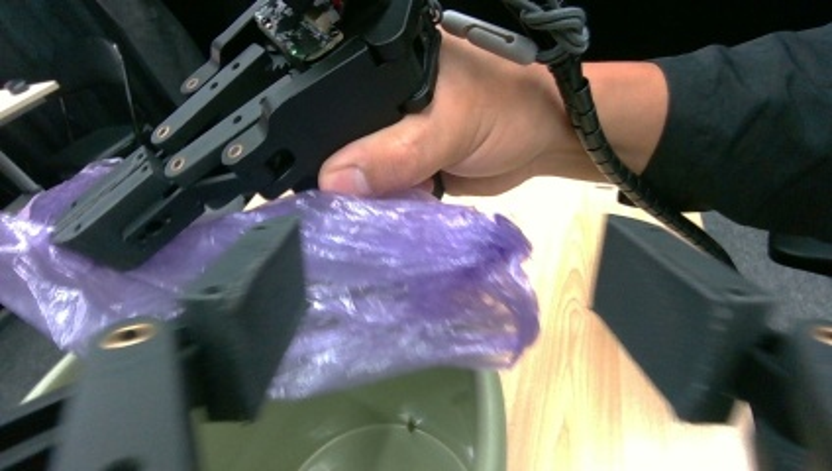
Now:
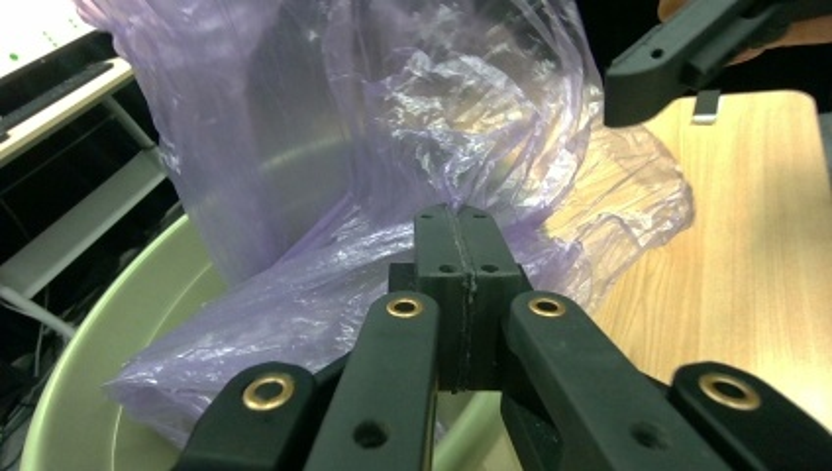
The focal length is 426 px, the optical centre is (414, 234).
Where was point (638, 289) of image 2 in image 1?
[564, 353]
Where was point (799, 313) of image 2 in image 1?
hidden
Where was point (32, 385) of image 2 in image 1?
out of view
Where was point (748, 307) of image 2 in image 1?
hidden
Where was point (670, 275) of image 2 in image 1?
[590, 337]
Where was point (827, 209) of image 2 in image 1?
hidden
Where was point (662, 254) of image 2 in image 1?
[582, 316]
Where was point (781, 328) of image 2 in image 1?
hidden
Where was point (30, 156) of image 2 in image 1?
out of view
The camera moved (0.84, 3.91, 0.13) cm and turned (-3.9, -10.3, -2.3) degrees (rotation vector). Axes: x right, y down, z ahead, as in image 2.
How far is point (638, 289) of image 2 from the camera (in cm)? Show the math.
In image 1: (564, 353)
Lens distortion: small
Without the rotation = (564, 353) rotated by (3.9, 10.3, 2.3) degrees = (648, 339)
Disparity in y = 339 - 289 = 50 px
Pixels from centre = 339 - 234 = 105 px
Depth = (focal length · move down - pixels from centre · move ahead) / disparity = (426 · 3.91 - 105 · 0.13) / 50 = (1665.66 - 13.65) / 50 = 1652.01 / 50 = 33.0 cm
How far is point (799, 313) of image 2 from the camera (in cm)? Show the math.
In image 1: hidden, so can't triangulate
Depth by eye ≈ 28.4 cm
